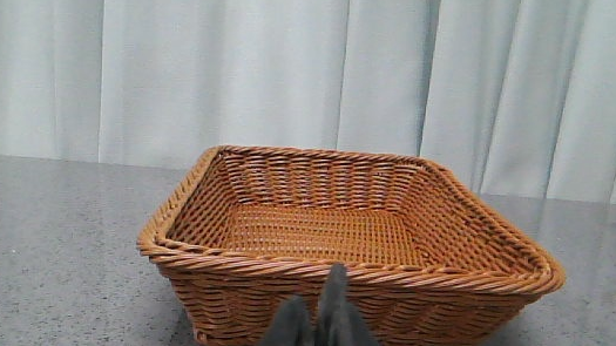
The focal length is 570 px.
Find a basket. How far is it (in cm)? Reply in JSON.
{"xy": [252, 231], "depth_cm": 52.1}
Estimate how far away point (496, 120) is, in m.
0.784
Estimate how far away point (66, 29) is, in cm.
72.5
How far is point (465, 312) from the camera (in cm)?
32.1
